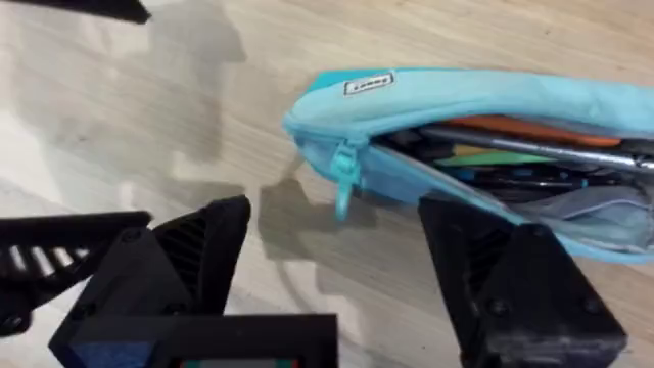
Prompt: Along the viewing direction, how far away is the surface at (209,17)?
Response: Approx. 302 mm.

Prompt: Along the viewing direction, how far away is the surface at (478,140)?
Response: Approx. 232 mm.

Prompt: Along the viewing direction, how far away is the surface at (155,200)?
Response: Approx. 318 mm.

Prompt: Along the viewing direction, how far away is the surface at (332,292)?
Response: Approx. 299 mm.

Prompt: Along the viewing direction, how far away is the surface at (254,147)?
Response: Approx. 302 mm.

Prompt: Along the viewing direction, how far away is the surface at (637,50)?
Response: Approx. 256 mm.

